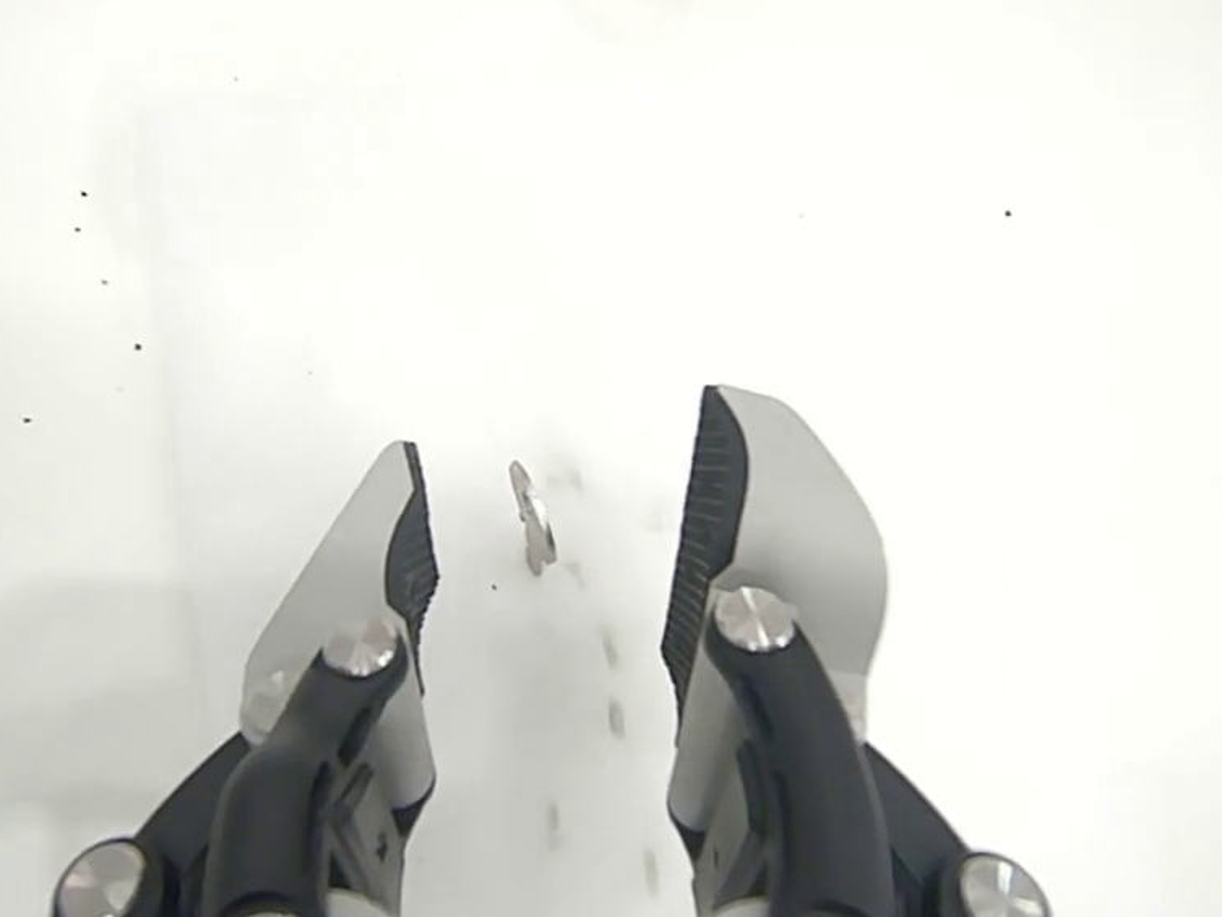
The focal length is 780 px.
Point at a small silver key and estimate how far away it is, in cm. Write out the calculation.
Pixel: (536, 515)
Endpoints: (521, 463), (545, 569)
Span in the image = √((545 − 521)² + (569 − 463)²) = 109 px
Actual span ≈ 2.3 cm
Distance = focal length × actual span / span in the image = 780 × 2.3 / 109 = 16.5 cm
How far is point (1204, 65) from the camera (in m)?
0.245
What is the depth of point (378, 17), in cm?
18.2
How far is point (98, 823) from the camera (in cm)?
13.4
